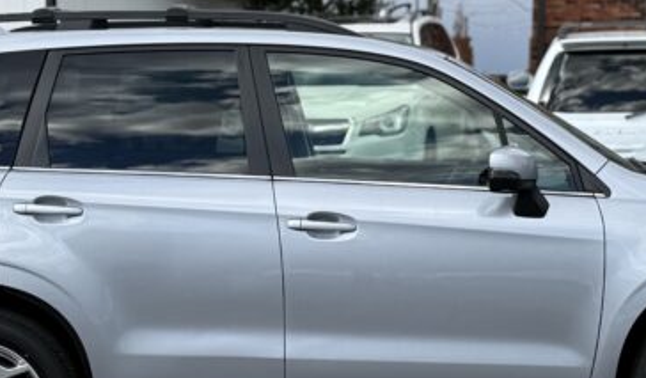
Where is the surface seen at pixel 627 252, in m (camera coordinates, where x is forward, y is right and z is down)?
(4.97, 1.08, 0.23)

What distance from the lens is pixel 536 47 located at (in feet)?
80.1

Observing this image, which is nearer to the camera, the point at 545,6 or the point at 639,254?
the point at 639,254

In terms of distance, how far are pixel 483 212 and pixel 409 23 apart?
7.75 m

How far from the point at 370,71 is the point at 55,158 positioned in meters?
1.19

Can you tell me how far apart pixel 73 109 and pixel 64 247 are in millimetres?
548

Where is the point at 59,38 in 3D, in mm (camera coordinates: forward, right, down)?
(5342, -983, -563)

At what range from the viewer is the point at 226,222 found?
16.4 ft

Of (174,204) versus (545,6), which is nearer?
(174,204)

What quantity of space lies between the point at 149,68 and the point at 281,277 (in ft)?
3.11

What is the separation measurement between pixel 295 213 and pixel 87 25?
3.95 feet

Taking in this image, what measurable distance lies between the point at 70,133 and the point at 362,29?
24.5 feet

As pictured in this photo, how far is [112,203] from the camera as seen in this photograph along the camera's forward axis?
5.02m

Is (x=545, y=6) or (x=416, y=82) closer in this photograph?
(x=416, y=82)

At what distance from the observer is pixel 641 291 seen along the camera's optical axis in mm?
4955

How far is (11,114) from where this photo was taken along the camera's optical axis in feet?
17.2

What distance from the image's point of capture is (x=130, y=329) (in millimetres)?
5019

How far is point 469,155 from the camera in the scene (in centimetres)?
516

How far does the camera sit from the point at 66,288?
197 inches

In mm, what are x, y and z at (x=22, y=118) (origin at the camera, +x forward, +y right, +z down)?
(5224, -1097, -259)

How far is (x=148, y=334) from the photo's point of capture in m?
5.02
